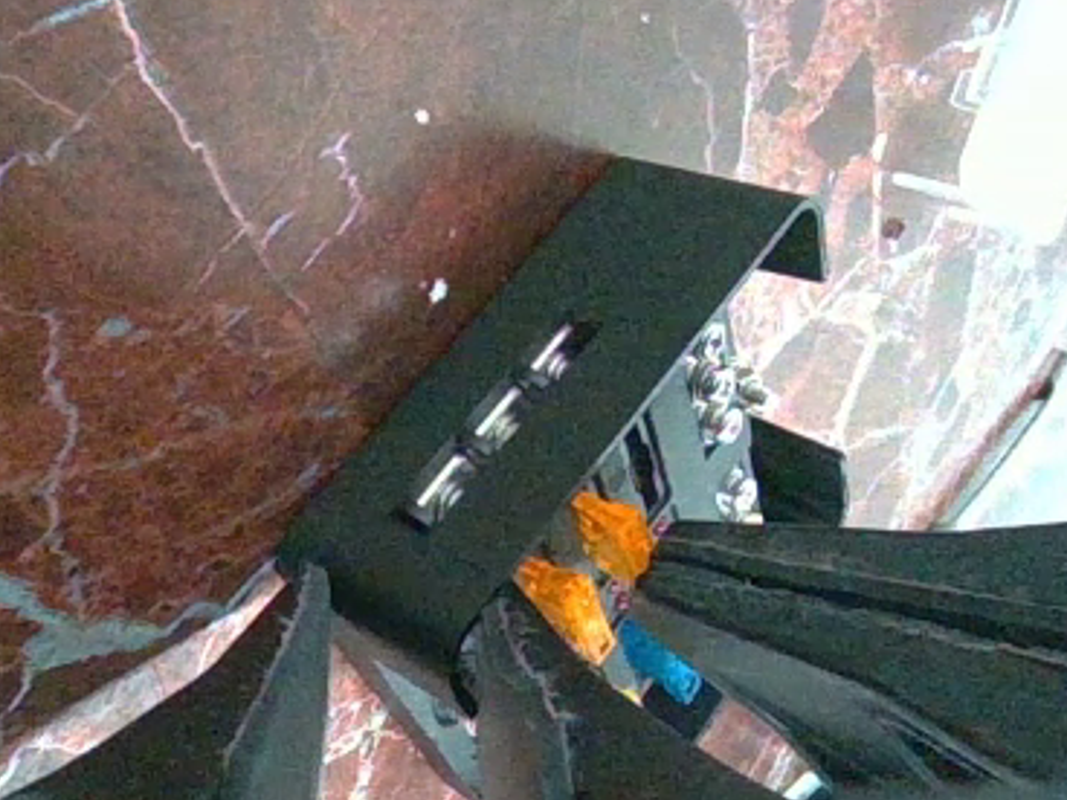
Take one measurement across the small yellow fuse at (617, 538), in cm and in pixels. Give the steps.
Physical size ~ 1.3 cm
Edge pixels: (599, 497), (636, 582)
Apparent size = sqrt((636 - 599)**2 + (582 - 497)**2) = 93 px
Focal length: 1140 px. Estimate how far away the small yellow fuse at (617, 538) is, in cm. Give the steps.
Distance = focal length * physical size / apparent size = 1140 * 1.3 / 93 = 15.9 cm
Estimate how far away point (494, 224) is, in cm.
16.1
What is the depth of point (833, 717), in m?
0.14
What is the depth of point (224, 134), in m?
0.12
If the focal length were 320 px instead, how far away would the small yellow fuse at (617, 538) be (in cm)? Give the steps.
Distance = focal length * physical size / apparent size = 320 * 1.3 / 93 = 4.5 cm
